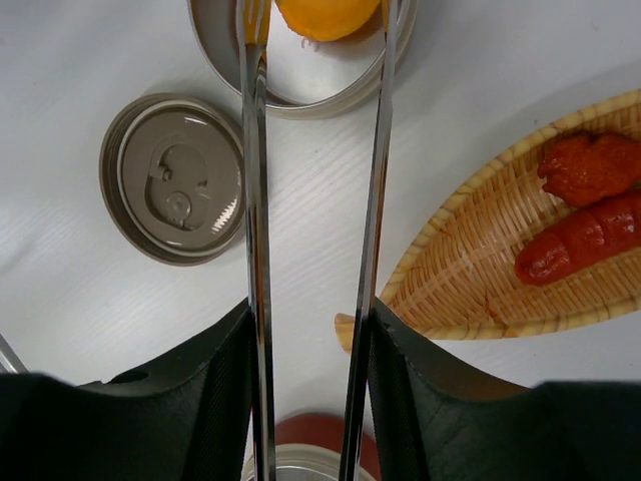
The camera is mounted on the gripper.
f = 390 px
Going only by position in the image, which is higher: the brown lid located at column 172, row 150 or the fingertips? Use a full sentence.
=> In the image, the brown lid located at column 172, row 150 appears higher than the fingertips.
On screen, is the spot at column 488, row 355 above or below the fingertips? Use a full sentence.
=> The spot at column 488, row 355 appears below the fingertips in the image.
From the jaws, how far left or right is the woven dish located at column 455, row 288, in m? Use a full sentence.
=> The sideways correction needed to align the end effector with the woven dish located at column 455, row 288 is 0.084m right.
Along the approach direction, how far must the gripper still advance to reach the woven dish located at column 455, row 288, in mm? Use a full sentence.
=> Counting only the direction the gripper points, the woven dish located at column 455, row 288 is ahead of the jaw tips by 50mm.
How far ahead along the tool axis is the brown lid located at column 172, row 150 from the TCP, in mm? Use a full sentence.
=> The axial distance from the jaws to the brown lid located at column 172, row 150 is 143mm.
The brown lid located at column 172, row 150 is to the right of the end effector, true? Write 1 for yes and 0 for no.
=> 0
